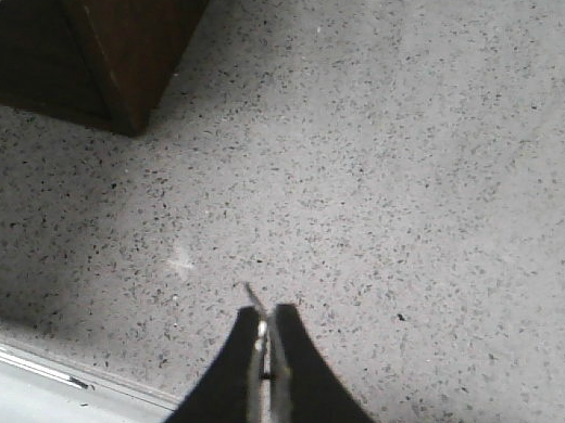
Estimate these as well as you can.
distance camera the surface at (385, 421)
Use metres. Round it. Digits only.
0.24
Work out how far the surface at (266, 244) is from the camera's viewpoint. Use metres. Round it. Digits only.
0.27
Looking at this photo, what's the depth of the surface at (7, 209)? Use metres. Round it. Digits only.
0.28
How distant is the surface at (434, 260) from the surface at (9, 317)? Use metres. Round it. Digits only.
0.21
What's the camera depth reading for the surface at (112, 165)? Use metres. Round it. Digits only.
0.29
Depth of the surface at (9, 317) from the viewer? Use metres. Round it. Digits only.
0.26
